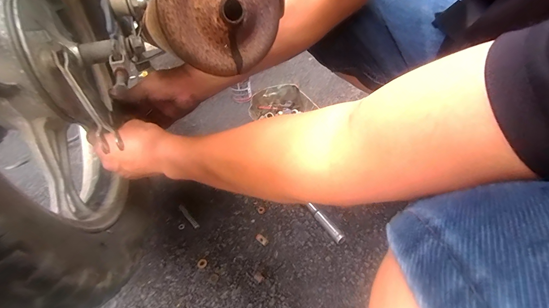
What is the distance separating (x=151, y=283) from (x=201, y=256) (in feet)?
0.284

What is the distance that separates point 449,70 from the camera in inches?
5.47

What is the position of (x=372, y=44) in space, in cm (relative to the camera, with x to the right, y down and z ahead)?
(13.4, -15.2, 39.5)

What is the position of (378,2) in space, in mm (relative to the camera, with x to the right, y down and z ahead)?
(142, -208, 393)

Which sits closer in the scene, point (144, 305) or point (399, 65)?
point (399, 65)

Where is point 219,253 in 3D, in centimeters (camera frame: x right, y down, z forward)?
(-9.8, 17.5, 50.8)

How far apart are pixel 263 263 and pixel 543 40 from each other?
0.461m

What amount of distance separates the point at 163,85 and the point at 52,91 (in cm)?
13.9

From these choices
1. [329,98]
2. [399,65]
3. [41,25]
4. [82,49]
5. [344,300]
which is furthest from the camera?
[329,98]

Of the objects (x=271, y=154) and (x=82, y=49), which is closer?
(x=271, y=154)

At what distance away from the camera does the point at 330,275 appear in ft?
1.516

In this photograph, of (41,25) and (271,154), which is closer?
(271,154)

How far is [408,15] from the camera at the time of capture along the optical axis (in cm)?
38.4

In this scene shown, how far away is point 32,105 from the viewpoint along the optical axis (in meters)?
0.299

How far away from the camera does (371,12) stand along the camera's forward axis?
1.302 feet

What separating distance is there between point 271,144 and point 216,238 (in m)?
0.366

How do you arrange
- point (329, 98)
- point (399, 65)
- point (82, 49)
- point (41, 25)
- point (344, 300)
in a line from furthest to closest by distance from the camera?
point (329, 98) > point (344, 300) > point (399, 65) > point (82, 49) > point (41, 25)

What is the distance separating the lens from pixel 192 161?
0.960 feet

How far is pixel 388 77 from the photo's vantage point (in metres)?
0.392

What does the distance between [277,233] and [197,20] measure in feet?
1.293

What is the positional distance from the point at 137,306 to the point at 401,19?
574 millimetres

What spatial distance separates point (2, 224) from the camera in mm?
165

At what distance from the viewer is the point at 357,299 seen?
43.1 centimetres
